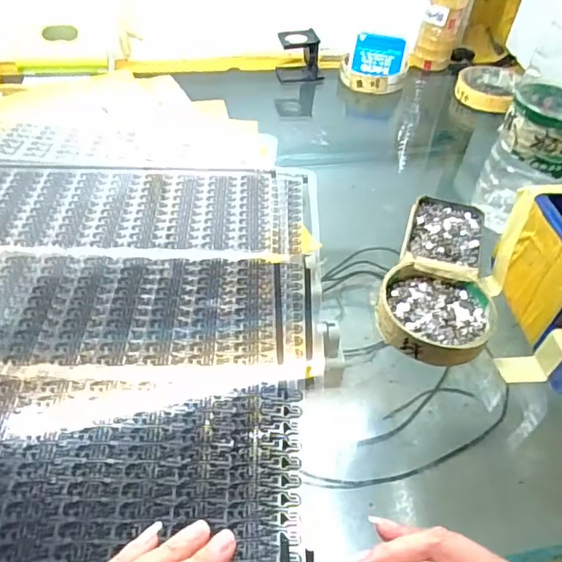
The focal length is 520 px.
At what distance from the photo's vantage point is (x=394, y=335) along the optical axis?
357 mm

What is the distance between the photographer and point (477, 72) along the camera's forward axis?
67.0 centimetres

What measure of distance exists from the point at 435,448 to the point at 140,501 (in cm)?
31.8

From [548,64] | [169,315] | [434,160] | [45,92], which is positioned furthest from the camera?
[434,160]

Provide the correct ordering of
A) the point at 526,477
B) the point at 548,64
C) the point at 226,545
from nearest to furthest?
1. the point at 226,545
2. the point at 526,477
3. the point at 548,64

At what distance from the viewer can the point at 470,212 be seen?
0.464m

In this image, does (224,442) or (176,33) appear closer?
(224,442)

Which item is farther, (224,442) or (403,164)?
(403,164)

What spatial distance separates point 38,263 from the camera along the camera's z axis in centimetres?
38.6

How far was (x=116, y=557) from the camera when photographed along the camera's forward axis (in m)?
0.254

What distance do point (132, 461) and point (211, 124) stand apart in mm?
365

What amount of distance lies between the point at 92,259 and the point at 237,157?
178mm

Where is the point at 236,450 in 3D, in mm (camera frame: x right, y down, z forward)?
(-26, 98, 299)

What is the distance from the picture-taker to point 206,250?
0.405 meters

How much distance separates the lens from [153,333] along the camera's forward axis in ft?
1.133

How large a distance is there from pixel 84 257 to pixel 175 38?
1.306ft

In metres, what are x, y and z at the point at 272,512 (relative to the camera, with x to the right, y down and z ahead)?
(-0.005, 0.126, 0.282)

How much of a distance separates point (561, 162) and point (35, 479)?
0.418 m

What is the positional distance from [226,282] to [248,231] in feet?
0.199

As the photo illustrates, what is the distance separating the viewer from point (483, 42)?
0.740 meters

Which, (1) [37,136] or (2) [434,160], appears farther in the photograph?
(2) [434,160]

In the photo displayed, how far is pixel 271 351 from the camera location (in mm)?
337

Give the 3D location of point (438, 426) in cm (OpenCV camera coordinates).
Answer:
(15.8, 14.5, 51.7)
